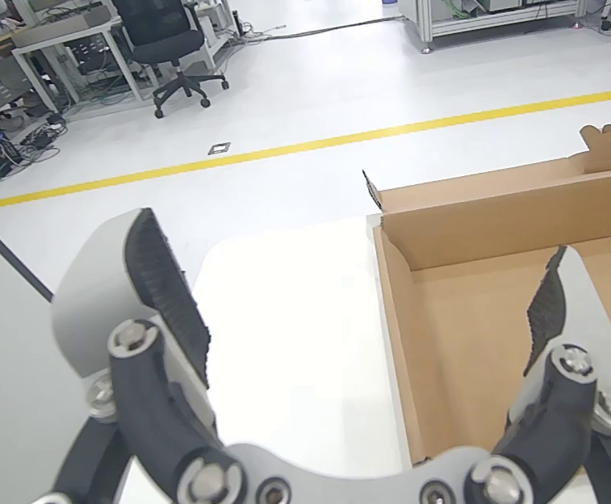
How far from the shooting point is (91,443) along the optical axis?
0.083 metres

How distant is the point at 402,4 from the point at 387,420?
11.711 ft

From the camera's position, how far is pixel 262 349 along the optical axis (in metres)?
0.390

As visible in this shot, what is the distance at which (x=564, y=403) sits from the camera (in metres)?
0.070

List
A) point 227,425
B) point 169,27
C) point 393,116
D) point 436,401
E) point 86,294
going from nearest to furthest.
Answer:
1. point 86,294
2. point 436,401
3. point 227,425
4. point 393,116
5. point 169,27

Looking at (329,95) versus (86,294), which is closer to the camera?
(86,294)

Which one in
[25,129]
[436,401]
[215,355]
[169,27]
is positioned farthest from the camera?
[25,129]

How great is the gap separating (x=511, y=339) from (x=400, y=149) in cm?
176.8

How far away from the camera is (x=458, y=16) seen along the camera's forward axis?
2757mm

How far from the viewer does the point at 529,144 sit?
67.31 inches

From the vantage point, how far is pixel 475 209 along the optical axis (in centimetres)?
36.3

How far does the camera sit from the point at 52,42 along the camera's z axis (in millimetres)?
3211

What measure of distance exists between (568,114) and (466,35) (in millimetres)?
1489

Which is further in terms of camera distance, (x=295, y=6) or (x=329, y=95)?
(x=295, y=6)

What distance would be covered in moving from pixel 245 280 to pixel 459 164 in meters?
1.570

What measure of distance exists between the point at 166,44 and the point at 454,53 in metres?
2.159

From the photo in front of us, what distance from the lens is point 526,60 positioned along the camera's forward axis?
233.1 centimetres

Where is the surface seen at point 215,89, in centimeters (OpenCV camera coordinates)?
(-77.0, -138.2, 329.3)

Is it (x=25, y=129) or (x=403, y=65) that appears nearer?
(x=403, y=65)

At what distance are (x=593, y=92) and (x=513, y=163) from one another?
850 mm

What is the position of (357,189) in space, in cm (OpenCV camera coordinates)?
(24.8, -29.5, 180.2)

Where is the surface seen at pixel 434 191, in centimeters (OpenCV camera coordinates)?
(20.6, -9.7, 59.4)

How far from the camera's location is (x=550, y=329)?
95 mm
